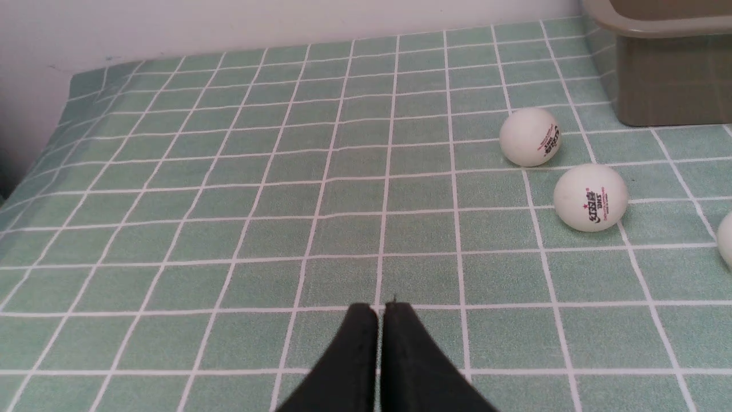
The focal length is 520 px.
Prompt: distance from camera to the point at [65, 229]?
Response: around 16.8 inches

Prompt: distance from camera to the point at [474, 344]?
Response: around 11.6 inches

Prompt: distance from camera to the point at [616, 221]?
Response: around 12.6 inches

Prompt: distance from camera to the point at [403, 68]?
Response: around 21.3 inches

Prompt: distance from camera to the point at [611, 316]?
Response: around 11.6 inches

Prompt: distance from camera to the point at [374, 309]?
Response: around 4.3 inches

